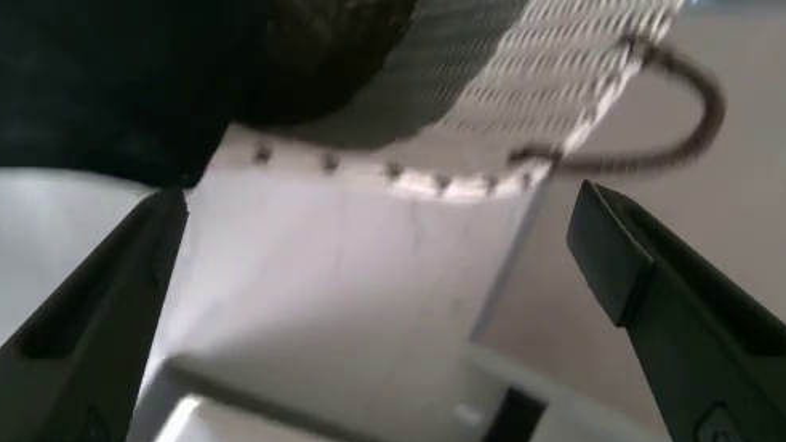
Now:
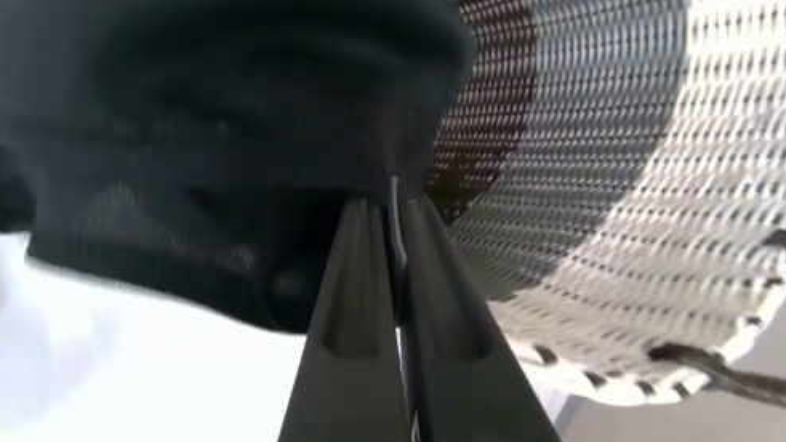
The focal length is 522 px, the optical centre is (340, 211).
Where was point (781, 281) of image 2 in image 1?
[619, 76]
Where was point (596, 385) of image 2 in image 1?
[443, 188]
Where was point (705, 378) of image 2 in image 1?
[547, 167]
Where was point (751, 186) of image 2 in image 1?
out of view
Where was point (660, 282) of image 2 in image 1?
[532, 98]
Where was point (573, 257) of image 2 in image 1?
[469, 89]
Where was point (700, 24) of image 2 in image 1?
out of view
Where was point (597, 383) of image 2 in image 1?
[445, 186]
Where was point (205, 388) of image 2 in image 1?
[189, 271]
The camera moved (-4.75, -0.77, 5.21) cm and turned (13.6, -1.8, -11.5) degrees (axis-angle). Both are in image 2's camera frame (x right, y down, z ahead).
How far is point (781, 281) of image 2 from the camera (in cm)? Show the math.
Match in image 1: (619, 76)
Lens distortion: too large to triangulate
Estimated depth ≈ 28.7 cm
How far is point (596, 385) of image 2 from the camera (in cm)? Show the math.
Match in image 1: (443, 188)
Lens distortion: small
Without the rotation = (443, 188) rotated by (-13.6, 1.8, 11.5) degrees = (453, 336)
Shift in x = 453 - 596 = -143 px
Pixels from centre = 453 - 340 = 113 px
Depth = (focal length * move right - pixels from centre * move ahead) / shift = (522 * (-4.75) - 113 * 5.21) / (-143) = (-2479.5 - 588.73) / (-143) = -3068.23 / (-143) = 21.5 cm
